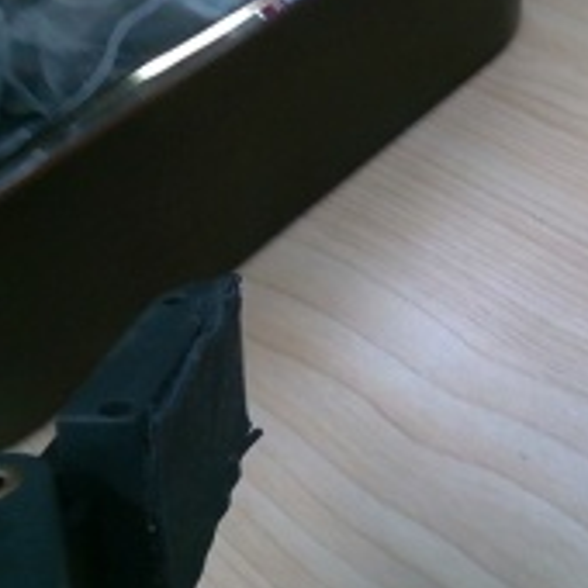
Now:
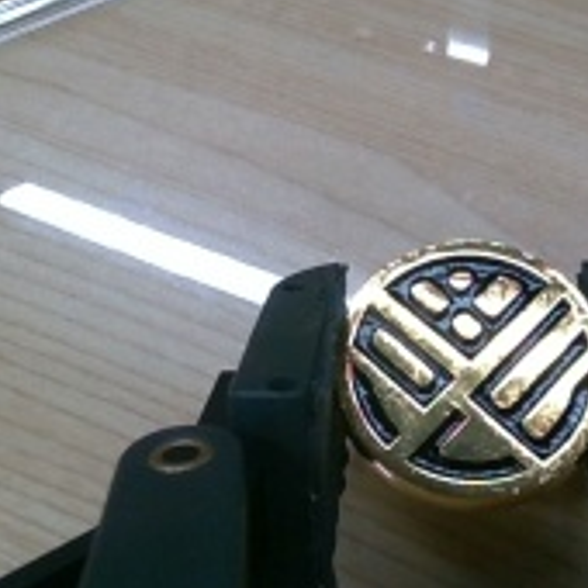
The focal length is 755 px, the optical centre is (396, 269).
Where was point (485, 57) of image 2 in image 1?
out of view
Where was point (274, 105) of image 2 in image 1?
out of view
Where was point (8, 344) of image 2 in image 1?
out of view
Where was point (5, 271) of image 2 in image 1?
out of view
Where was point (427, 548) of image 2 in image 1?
out of view
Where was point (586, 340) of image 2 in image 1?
moved
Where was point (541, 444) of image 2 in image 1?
out of view
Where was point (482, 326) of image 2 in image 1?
out of view
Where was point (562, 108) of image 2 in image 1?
out of view
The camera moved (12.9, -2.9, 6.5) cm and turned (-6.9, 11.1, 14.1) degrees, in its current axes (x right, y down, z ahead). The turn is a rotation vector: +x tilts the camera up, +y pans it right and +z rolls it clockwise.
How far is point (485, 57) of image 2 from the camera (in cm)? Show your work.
Same point in image 1: out of view, so can't triangulate
Depth by eye ≈ 15.1 cm
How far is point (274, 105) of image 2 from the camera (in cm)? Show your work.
Same point in image 1: out of view, so can't triangulate
Depth by eye ≈ 14.7 cm
